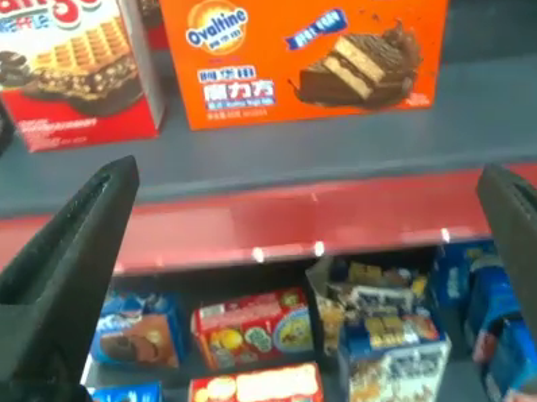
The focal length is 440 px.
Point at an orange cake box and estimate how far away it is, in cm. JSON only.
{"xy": [306, 33], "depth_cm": 28.0}
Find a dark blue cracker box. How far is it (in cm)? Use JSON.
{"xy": [517, 383], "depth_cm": 50.4}
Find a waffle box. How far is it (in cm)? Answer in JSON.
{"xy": [43, 6], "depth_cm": 26.0}
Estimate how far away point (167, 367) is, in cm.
63.2
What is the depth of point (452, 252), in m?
0.613
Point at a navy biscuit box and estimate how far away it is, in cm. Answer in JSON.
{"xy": [394, 348], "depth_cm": 46.3}
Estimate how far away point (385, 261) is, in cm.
56.6
